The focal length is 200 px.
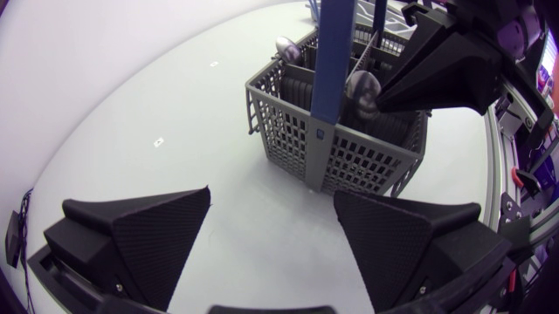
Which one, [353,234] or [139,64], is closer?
[353,234]

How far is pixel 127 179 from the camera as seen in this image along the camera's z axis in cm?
25.8

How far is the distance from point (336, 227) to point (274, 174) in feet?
0.323

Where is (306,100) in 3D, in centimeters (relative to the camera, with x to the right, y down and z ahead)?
(3.6, -4.4, 20.1)

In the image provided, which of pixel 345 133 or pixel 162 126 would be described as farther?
pixel 162 126

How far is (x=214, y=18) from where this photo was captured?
621mm

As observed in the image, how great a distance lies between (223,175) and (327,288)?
0.601ft

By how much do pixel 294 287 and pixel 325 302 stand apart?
37 mm

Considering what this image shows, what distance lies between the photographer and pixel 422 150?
10.4cm

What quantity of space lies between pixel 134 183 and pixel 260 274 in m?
0.231

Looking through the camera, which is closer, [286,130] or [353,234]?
[353,234]

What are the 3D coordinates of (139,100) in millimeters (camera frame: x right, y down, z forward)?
(-315, -100, 389)

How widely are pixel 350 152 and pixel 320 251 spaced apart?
11.4 cm

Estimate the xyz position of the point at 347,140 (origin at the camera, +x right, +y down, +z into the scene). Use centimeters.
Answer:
(5.5, -0.1, 13.5)

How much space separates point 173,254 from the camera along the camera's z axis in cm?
6.2

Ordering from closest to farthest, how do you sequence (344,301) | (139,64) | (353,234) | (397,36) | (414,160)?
(353,234), (414,160), (344,301), (397,36), (139,64)

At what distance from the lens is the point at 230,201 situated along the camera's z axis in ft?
0.741

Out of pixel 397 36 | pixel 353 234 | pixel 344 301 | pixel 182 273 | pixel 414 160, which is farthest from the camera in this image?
pixel 397 36

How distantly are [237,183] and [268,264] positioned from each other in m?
0.105

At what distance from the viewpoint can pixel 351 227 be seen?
8.2 cm

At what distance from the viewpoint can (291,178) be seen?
236 mm

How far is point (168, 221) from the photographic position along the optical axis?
0.202 feet

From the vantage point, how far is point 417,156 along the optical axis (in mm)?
103
